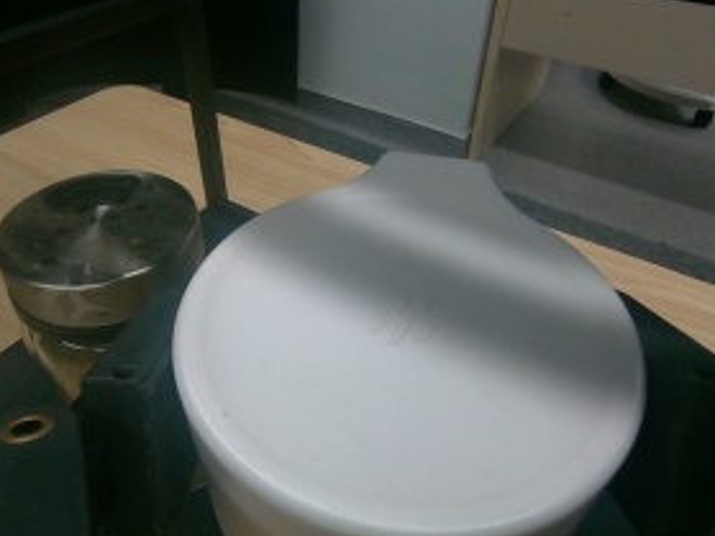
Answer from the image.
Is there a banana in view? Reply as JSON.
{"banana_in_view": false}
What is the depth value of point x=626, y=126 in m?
1.917
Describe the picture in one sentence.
A large white round lid with a wide tab sits in front of a jar with a shiny lid, with dark green material around them and a light wood surface behind.
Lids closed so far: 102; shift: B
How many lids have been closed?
102 lids
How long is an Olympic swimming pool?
An Olympic swimming pool is 50 metres long.
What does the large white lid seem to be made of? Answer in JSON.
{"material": "plastic"}
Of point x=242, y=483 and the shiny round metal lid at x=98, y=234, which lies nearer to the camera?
point x=242, y=483
